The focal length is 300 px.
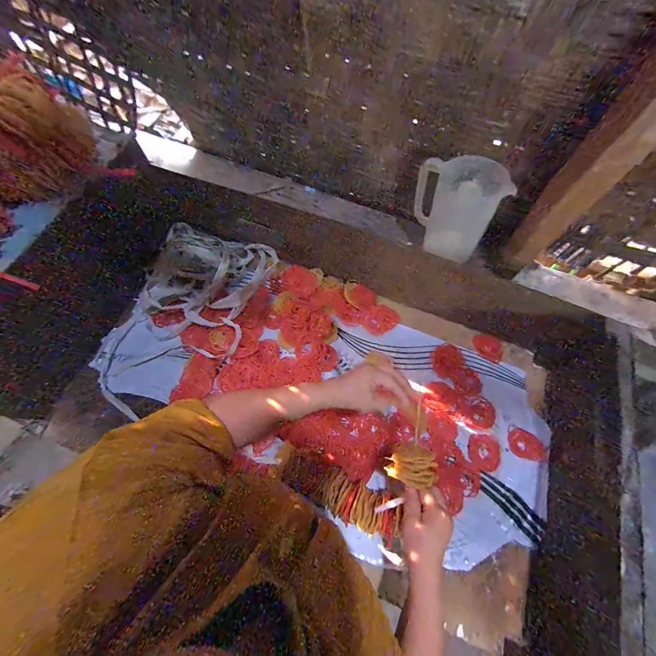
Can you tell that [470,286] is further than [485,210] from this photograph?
Yes

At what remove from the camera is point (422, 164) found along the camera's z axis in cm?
55.8

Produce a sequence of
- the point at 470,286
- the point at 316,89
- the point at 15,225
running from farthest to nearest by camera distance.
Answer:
1. the point at 470,286
2. the point at 316,89
3. the point at 15,225

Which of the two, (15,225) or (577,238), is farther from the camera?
(577,238)

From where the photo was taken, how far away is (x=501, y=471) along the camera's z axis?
0.568m

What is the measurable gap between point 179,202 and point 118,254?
168mm

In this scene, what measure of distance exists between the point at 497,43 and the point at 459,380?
1.832ft

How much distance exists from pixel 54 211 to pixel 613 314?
3.573ft

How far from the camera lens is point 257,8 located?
1.547ft

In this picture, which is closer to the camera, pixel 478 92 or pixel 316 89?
pixel 478 92

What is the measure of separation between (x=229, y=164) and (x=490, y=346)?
747mm

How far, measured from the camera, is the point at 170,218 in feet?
2.156

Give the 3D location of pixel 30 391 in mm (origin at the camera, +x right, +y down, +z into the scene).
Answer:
(-581, 123, 584)

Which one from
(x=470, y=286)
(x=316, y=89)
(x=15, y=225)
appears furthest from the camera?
(x=470, y=286)

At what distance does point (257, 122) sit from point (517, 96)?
487 mm

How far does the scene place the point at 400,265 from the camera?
66.2cm

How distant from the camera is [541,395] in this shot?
61.4cm

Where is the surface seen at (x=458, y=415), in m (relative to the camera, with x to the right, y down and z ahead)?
(0.265, 0.177, 0.608)

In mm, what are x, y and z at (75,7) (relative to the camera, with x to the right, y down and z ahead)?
(-410, -520, 485)

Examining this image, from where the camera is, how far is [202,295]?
0.662 m

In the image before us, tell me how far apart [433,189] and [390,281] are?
199 mm

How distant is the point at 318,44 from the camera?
1.604 ft

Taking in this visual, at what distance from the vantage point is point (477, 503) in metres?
0.544
